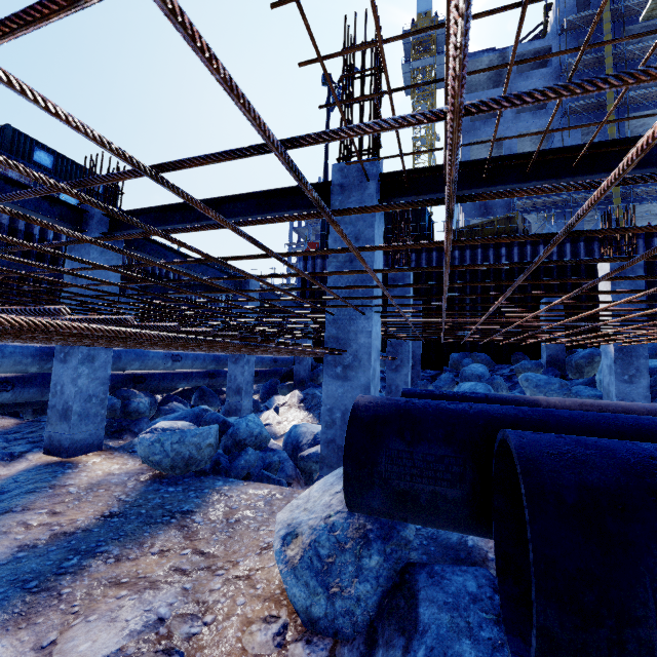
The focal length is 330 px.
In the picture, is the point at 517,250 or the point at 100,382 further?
the point at 517,250

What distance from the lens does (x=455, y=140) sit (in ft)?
2.70

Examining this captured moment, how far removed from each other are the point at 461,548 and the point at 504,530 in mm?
1593

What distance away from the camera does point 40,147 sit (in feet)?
58.0

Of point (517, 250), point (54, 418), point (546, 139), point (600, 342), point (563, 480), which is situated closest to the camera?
point (563, 480)

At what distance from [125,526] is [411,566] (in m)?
2.90

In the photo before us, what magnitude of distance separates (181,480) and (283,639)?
312 centimetres

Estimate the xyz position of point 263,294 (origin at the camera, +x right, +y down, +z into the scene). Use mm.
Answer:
(-2349, -1239, 11836)

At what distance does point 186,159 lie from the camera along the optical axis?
105 cm

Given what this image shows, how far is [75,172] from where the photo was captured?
763 inches

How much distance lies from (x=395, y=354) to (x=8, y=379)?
8.64m

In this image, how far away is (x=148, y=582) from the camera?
2.47 metres

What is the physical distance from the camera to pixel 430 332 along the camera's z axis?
643 cm

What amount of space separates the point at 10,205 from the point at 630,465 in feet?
23.4

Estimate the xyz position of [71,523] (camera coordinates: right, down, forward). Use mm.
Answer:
(-2605, 1971, 3328)

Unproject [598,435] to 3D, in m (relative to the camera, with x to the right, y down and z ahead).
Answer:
(1.24, 0.49, 1.50)

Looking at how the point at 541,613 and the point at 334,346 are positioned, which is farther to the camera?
the point at 334,346

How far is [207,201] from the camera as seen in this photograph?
524 centimetres

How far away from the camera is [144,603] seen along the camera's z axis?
7.22 ft

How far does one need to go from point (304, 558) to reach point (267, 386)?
14654 millimetres

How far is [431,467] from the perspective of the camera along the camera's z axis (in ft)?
5.26

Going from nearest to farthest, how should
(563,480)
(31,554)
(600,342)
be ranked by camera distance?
(563,480)
(31,554)
(600,342)

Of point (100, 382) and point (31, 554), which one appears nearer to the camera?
point (31, 554)
